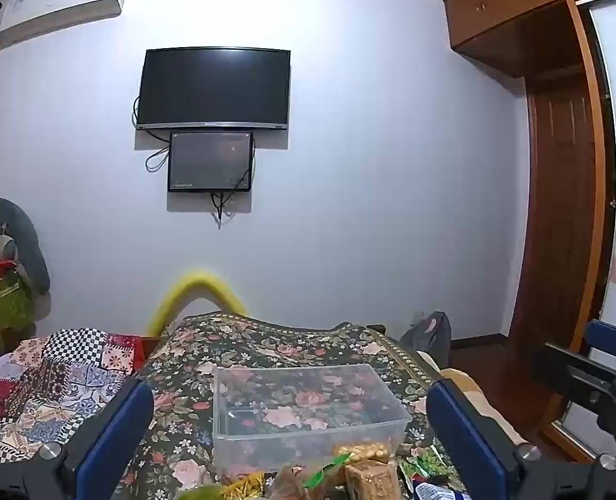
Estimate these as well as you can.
<question>Along the viewing direction, how far away is the point at 343,245?</question>
<answer>1.77 m</answer>
<question>Give the depth of the point at 203,318 relative to the camera.</question>
<answer>0.84 m</answer>
<question>How much distance separates the camera from the point at 170,277?</question>
<answer>1.56 m</answer>
<question>How far is the point at 179,304 from where the picture was taken?</question>
<answer>1.57 m</answer>
<question>For this image, determine the depth of the point at 269,312.</question>
<answer>1.72 m</answer>
<question>the depth at the point at 232,300?</question>
<answer>1.64 m</answer>
<question>what is distance between the point at 232,300 and the point at 269,312</question>
<answer>0.21 m</answer>
<question>depth from camera for the point at 139,297</question>
<answer>1.52 m</answer>
